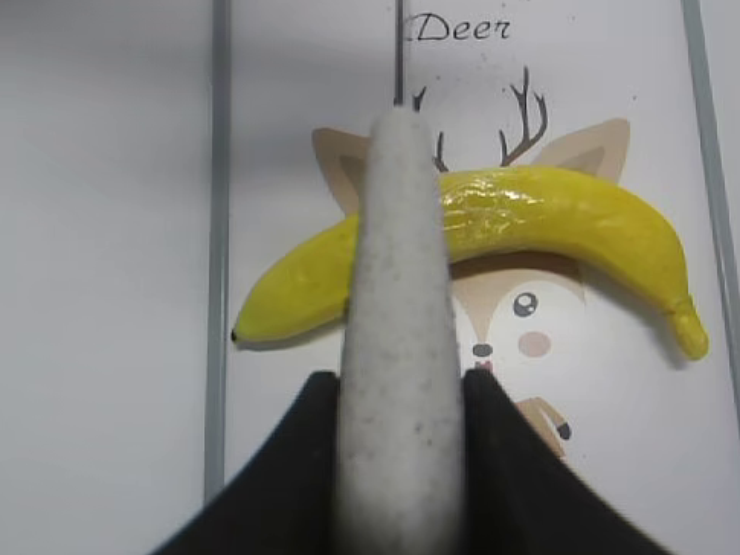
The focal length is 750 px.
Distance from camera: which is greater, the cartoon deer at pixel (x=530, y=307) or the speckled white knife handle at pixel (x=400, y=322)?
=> cartoon deer
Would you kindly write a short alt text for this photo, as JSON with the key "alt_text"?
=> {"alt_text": "A speckled, pale handle held between dark gripper jaws above a banana lying on a white surface printed with a cartoon deer."}
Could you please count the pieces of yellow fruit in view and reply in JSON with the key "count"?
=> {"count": 1}
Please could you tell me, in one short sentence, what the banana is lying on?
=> The banana is lying on a white surface printed with a cartoon animal.
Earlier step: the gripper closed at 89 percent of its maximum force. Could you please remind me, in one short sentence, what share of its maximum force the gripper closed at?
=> The gripper closed at 89 percent of its maximum force.
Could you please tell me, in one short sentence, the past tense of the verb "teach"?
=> The past tense of "teach" is "taught".
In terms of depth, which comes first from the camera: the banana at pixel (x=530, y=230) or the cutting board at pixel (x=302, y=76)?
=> banana
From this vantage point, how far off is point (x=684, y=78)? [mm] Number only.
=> 332
